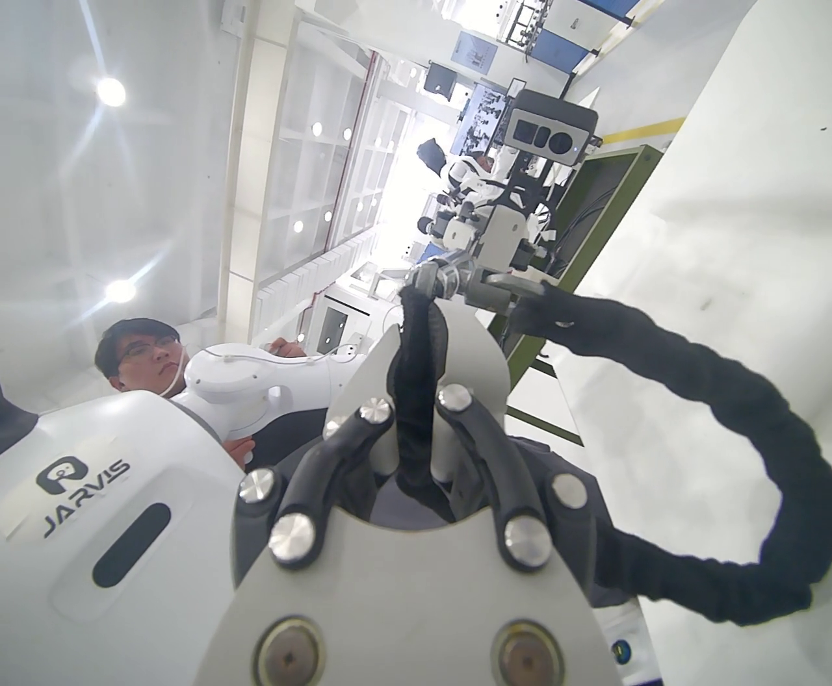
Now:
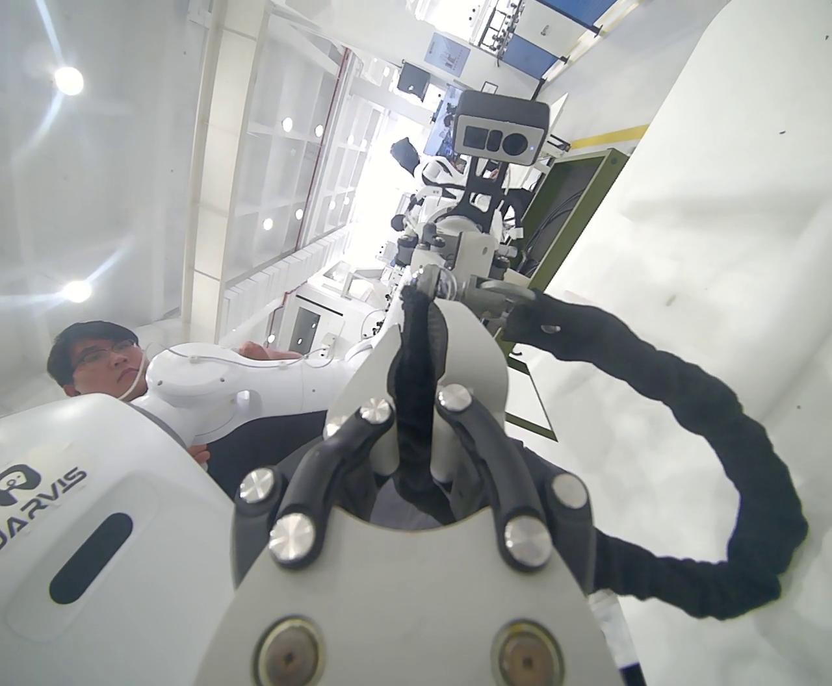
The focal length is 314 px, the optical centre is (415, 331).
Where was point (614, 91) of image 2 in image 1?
[649, 83]
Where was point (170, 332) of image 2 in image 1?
[207, 330]
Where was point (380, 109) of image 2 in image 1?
[407, 110]
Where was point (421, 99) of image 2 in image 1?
[448, 98]
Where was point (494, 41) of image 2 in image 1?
[522, 37]
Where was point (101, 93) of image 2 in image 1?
[142, 104]
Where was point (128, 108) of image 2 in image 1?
[167, 117]
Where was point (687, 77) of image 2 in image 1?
[723, 71]
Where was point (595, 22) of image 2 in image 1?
[627, 13]
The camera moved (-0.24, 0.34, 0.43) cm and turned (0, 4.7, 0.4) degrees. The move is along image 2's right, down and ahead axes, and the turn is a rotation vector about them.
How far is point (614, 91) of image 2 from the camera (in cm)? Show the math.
Same point in image 1: (649, 83)
Lens distortion: too large to triangulate
Depth ~ 260.0 cm
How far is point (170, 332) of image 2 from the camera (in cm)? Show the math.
Same point in image 1: (207, 330)
Lens distortion: too large to triangulate
Depth ~ 380.7 cm
